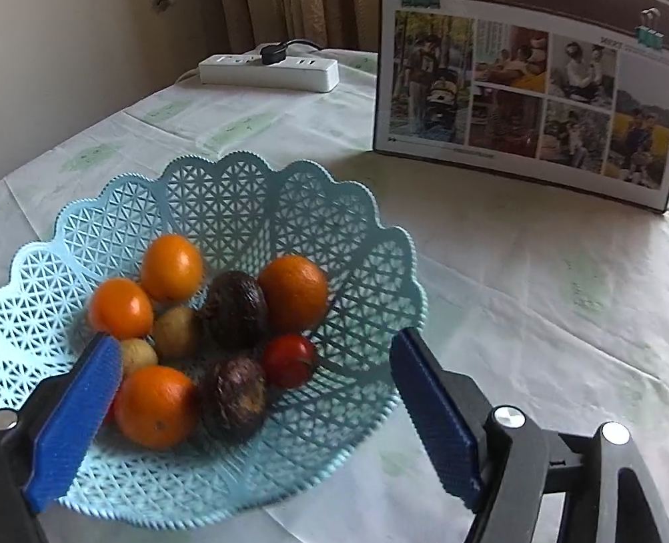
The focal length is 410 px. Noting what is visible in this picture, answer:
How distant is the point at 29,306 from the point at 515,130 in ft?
1.217

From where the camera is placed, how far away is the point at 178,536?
0.144 m

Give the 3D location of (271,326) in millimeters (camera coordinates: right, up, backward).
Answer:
(-30, -27, -197)

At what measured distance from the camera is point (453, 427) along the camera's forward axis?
82 mm

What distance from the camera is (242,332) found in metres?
0.189

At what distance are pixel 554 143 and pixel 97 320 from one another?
356 mm

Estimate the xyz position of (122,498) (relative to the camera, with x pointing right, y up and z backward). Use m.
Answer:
(-0.073, -0.088, -0.121)

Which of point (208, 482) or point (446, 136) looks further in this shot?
point (446, 136)

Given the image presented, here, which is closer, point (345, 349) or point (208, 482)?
point (208, 482)

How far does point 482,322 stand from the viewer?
0.226 metres

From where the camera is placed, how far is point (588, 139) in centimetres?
28.8

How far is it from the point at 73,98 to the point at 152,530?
29.79 inches

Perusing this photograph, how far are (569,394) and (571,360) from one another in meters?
0.022

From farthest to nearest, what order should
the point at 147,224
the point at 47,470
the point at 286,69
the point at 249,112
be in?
the point at 286,69, the point at 249,112, the point at 147,224, the point at 47,470

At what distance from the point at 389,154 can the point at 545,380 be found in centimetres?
23.0

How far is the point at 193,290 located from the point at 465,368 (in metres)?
0.154

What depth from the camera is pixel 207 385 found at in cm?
15.7

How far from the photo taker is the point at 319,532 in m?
0.150

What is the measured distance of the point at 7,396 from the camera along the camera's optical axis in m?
0.137

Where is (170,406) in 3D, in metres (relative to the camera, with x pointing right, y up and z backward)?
(-0.065, -0.057, -0.153)

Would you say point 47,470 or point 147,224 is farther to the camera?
point 147,224

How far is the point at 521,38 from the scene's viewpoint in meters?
0.267

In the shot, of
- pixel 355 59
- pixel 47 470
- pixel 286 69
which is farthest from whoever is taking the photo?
pixel 355 59
